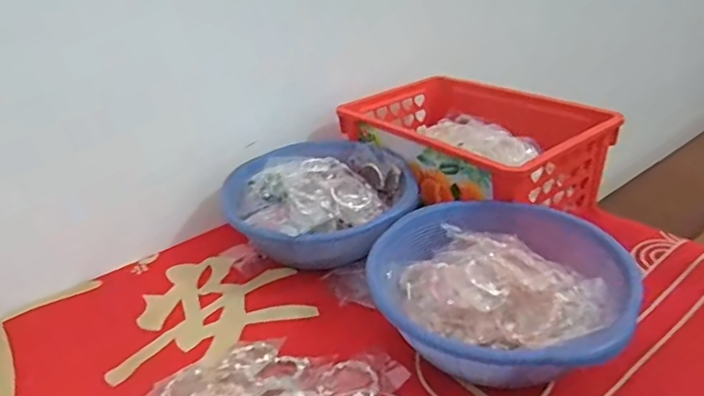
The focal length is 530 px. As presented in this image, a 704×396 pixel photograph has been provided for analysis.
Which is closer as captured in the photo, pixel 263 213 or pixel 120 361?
pixel 120 361

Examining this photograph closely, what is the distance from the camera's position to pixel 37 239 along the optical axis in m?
0.775

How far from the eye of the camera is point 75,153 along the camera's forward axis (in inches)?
31.85

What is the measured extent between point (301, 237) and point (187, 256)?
21.5 cm

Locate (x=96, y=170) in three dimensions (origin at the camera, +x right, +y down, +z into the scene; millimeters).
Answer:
(-394, -43, 819)

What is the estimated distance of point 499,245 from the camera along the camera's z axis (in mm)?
605

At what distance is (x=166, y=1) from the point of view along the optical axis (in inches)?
31.34

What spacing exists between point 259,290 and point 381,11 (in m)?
0.404

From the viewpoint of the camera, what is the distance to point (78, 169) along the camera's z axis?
810 mm

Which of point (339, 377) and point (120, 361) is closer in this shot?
point (339, 377)

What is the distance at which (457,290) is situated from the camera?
539mm

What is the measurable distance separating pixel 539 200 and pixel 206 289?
459mm

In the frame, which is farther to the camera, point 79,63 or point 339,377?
point 79,63

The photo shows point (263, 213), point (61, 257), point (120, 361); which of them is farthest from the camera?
point (61, 257)

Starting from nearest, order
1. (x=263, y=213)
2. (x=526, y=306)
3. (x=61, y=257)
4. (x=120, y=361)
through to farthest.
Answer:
(x=526, y=306) < (x=120, y=361) < (x=263, y=213) < (x=61, y=257)

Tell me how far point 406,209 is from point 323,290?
0.485 feet

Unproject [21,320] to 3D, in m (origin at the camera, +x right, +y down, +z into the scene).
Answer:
(-0.418, 0.155, 0.674)

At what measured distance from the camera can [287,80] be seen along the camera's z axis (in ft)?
2.697

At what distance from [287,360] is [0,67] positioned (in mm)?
583

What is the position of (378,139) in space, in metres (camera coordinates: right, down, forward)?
(0.041, -0.092, 0.830)

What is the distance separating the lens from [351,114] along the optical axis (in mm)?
854

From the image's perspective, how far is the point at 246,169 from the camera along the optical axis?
787 millimetres

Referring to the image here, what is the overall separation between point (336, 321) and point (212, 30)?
477 millimetres
